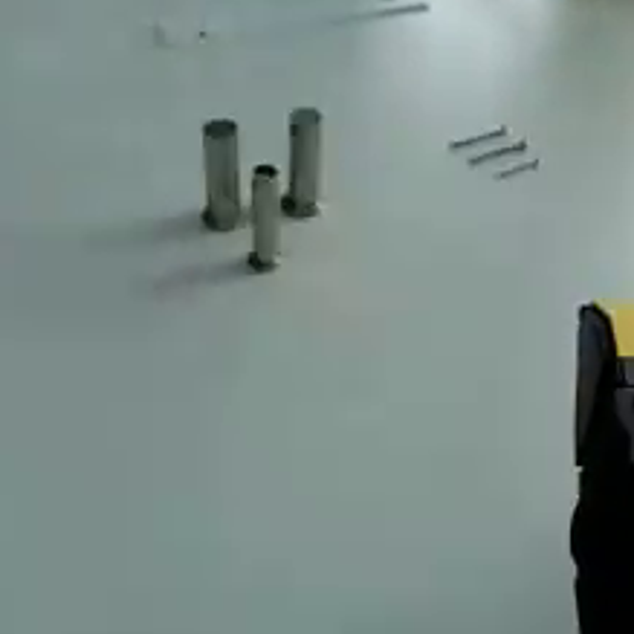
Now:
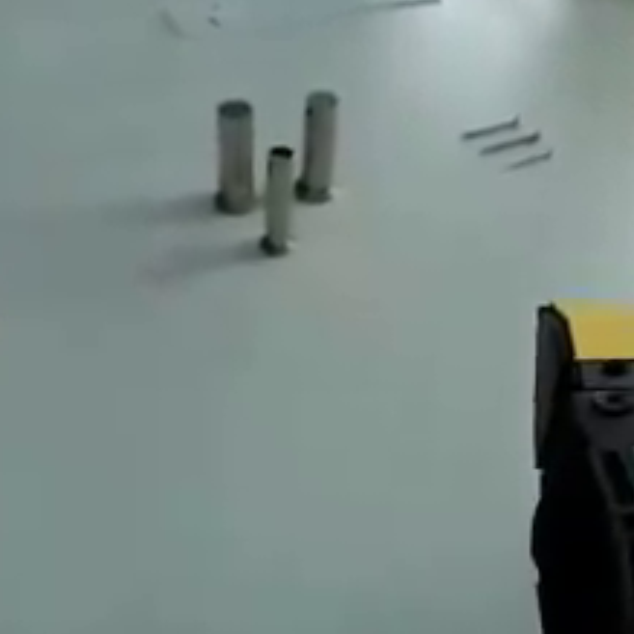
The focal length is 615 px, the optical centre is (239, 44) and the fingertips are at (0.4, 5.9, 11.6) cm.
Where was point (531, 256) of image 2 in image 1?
[523, 265]
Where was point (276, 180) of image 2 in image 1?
[261, 198]
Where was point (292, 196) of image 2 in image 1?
[279, 213]
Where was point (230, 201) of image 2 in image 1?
[217, 218]
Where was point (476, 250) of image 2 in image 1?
[465, 261]
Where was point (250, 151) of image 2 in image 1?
[236, 169]
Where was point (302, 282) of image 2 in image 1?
[293, 296]
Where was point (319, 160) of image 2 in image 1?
[305, 176]
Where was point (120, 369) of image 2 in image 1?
[110, 384]
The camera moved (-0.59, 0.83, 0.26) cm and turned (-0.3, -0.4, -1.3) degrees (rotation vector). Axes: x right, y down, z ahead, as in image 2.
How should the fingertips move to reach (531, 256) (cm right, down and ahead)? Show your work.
In image 1: (523, 265)
Lens distortion: too large to triangulate
Depth ≈ 30.1 cm
Right of the camera ≈ 16.3 cm
Down from the camera ≈ 11.8 cm
From the fingertips = (right, down, depth) - fingertips = (16.3, 11.8, 30.1) - (0.4, 5.9, 11.6) = (15.9, 5.9, 18.5) cm
Between the fingers? no
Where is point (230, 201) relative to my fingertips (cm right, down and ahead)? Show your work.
In image 1: (217, 218)
Lens distortion: too large to triangulate
Depth ≈ 33.9 cm
Right of the camera = (x - centre x) · depth / focal length = (230 - 239) · 33.9 / 615 = -0.5 cm
Down from the camera = (y - centre y) · depth / focal length = (201 - 44) · 33.9 / 615 = 8.7 cm
From the fingertips = (right, down, depth) - fingertips = (-0.5, 8.7, 33.9) - (0.4, 5.9, 11.6) = (-0.9, 2.8, 22.3) cm
Between the fingers? no
